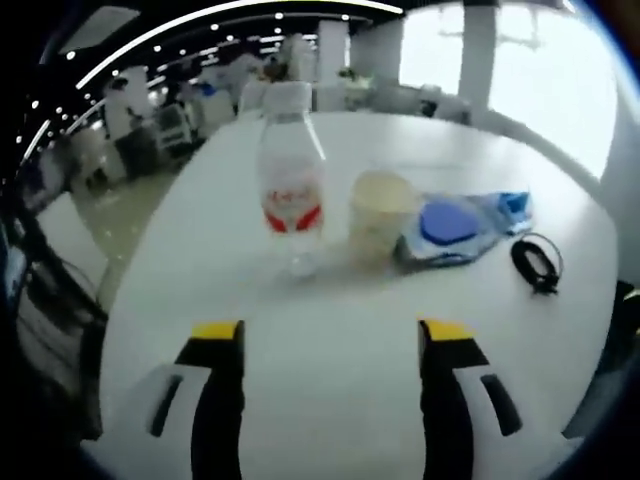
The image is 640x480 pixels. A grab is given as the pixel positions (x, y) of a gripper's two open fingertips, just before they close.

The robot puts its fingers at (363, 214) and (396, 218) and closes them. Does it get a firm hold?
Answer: No

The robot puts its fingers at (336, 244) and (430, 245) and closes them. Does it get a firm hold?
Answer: No

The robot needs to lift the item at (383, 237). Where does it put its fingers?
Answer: [[341, 204], [420, 221]]

